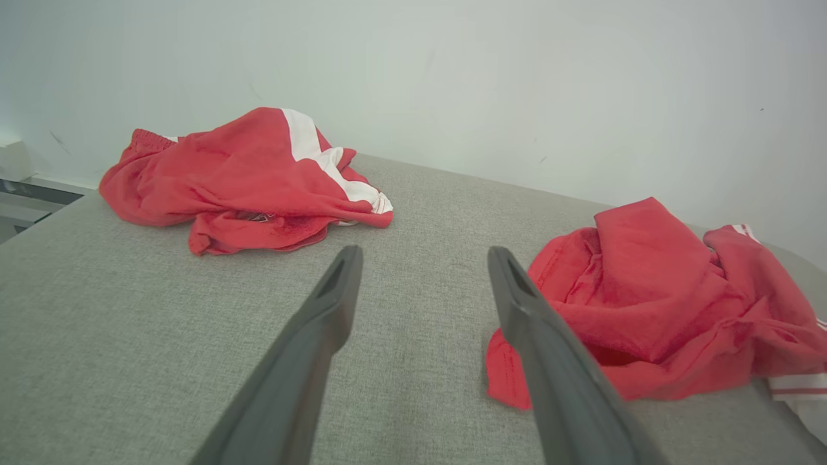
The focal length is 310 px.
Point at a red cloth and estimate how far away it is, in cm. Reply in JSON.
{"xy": [690, 317], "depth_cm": 21.5}
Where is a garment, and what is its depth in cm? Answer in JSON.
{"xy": [254, 176], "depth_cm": 27.3}
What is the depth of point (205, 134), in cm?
31.0
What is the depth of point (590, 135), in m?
0.601
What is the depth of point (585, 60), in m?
0.533
